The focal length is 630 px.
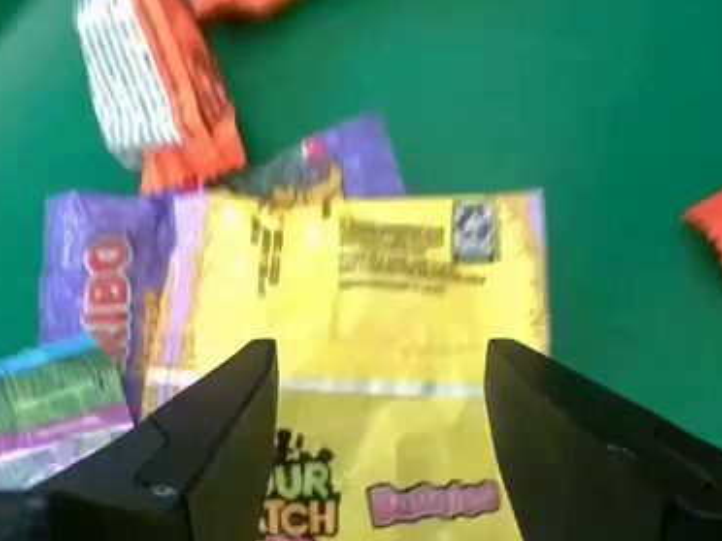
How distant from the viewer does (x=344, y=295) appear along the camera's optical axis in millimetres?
125

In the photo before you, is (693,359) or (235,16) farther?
(235,16)

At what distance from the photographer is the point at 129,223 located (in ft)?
0.486

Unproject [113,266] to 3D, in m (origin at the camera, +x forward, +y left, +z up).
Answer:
(0.144, 0.059, 0.001)

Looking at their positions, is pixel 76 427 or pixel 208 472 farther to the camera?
pixel 76 427

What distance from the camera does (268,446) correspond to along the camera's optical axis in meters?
0.094

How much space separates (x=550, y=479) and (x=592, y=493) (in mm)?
10

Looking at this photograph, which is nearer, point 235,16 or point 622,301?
point 622,301

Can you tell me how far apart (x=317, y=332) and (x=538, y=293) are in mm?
44

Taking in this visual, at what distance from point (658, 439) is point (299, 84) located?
127 millimetres

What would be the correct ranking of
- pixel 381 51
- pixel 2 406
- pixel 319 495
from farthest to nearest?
pixel 381 51 > pixel 2 406 > pixel 319 495

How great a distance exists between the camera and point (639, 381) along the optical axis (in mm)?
134

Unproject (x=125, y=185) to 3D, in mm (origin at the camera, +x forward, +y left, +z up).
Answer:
(162, 63, 23)

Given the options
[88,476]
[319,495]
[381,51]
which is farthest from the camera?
[381,51]

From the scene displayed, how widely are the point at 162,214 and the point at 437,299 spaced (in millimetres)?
70

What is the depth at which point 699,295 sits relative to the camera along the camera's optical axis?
139mm

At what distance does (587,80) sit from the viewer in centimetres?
15.8

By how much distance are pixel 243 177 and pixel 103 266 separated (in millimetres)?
40

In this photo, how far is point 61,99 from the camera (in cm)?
17.3

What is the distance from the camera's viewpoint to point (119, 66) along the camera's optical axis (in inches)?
5.94

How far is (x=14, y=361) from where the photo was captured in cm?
13.7

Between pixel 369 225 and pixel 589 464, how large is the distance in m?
0.070

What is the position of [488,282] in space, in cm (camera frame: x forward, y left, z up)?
(12.8, -2.5, -0.2)
